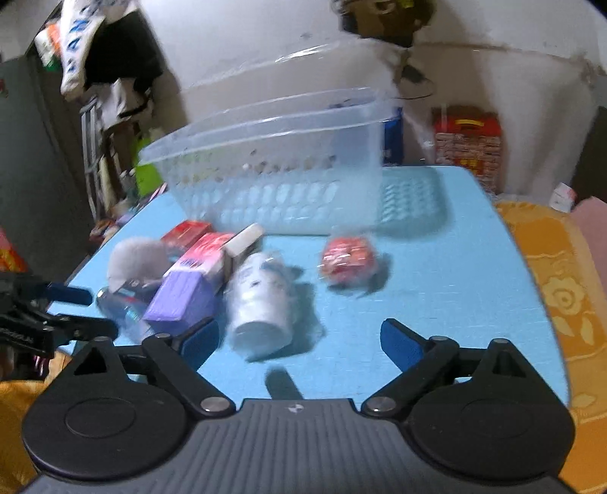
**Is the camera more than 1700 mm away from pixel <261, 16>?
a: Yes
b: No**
b

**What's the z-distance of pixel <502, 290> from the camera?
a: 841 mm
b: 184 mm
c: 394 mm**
b

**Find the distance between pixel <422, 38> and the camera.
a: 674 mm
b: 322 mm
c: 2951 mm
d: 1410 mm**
a

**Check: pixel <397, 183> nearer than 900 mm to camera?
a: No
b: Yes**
b

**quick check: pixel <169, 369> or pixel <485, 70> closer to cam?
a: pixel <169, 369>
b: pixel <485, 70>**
a

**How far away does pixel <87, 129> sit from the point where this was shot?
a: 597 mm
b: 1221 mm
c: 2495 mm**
b

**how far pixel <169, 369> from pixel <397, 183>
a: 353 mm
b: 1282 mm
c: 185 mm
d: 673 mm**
a

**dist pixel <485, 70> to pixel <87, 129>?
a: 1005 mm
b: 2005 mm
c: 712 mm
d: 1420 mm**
b

